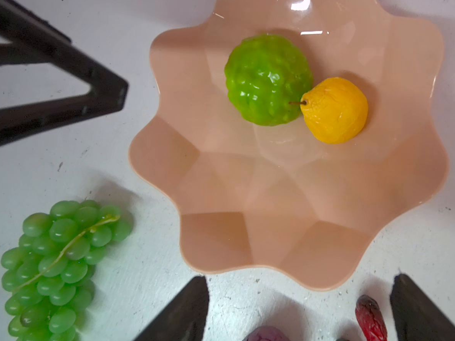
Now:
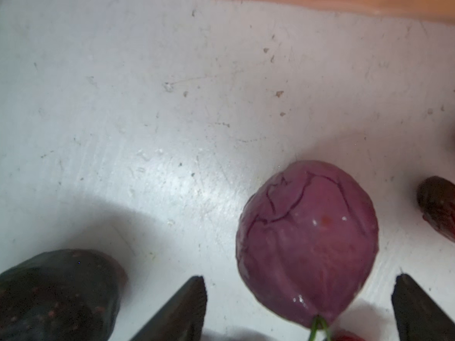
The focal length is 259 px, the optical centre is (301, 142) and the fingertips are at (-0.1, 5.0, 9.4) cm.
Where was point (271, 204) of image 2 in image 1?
out of view
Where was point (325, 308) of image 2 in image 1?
out of view
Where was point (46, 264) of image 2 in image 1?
out of view
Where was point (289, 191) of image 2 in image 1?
out of view
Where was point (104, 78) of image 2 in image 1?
[174, 270]
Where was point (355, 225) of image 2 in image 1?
out of view
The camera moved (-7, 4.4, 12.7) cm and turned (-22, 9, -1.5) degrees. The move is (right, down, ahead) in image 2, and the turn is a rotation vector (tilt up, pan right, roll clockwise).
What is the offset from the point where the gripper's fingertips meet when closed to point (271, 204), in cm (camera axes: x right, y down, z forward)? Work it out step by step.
In image 1: out of view, so can't triangulate
Estimated depth: about 9.5 cm
Right of the camera: about -1.1 cm
Down from the camera: about 2.1 cm
From the fingertips = (right, down, depth) - fingertips = (-1.1, 2.1, 9.5) - (-0.1, 5.0, 9.4) = (-1.0, -2.9, 0.1) cm
Would closing now pinch that exact spot? no
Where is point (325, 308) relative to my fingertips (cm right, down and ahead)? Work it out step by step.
In image 1: out of view, so can't triangulate
Estimated depth: about 8.7 cm
Right of the camera: about 0.8 cm
Down from the camera: about 5.2 cm
From the fingertips = (right, down, depth) - fingertips = (0.8, 5.2, 8.7) - (-0.1, 5.0, 9.4) = (0.9, 0.2, -0.7) cm
Would closing now pinch that exact spot? yes
